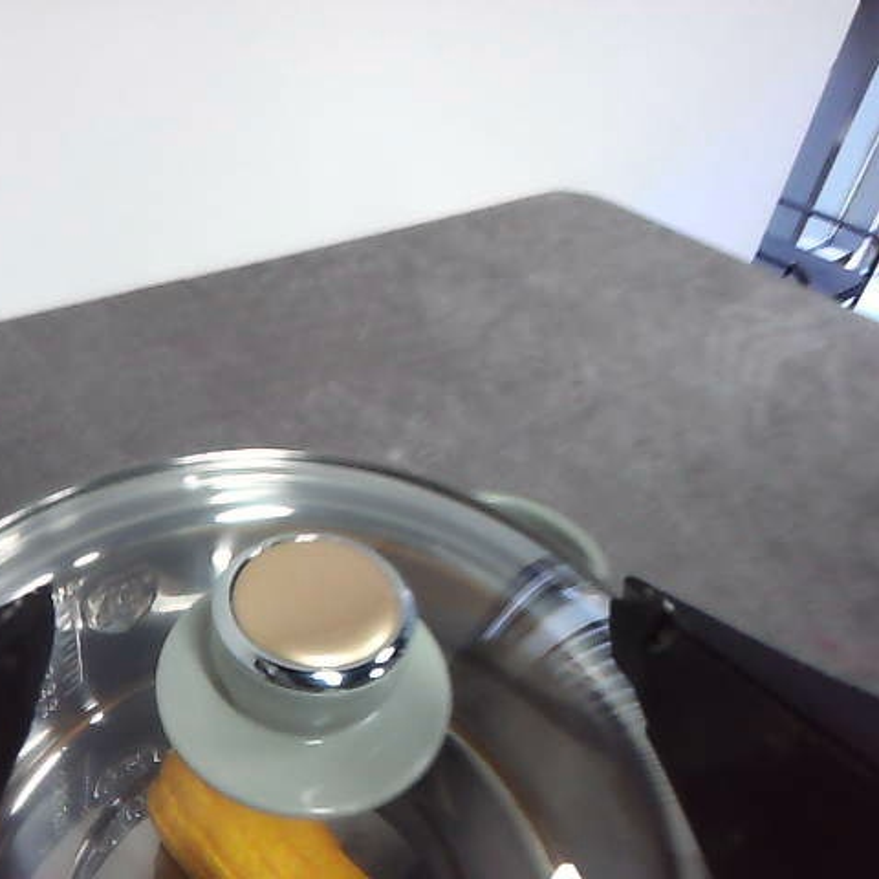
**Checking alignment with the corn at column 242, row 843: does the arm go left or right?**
left

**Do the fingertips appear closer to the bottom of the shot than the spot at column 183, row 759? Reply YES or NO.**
NO.

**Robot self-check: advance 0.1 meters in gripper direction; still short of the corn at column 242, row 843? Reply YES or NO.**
NO.

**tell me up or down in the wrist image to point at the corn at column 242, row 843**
down

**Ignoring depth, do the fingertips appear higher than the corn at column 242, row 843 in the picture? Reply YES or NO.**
YES.

